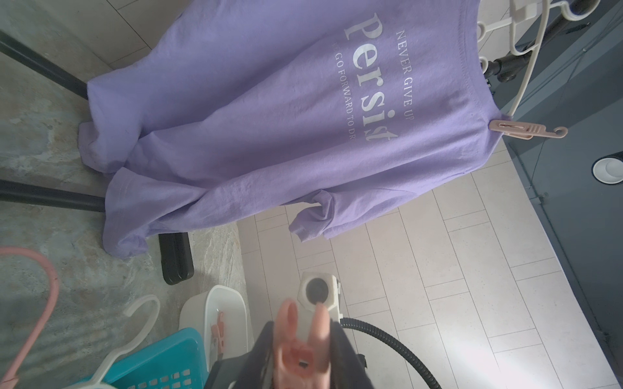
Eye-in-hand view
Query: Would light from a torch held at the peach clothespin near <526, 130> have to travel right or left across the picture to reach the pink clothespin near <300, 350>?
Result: left
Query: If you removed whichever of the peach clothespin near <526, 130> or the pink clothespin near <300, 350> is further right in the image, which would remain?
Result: the pink clothespin
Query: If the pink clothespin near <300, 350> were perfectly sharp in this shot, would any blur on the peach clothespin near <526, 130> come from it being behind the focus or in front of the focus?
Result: behind the focus
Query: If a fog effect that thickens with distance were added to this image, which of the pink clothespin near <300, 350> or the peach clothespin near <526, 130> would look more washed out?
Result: the peach clothespin
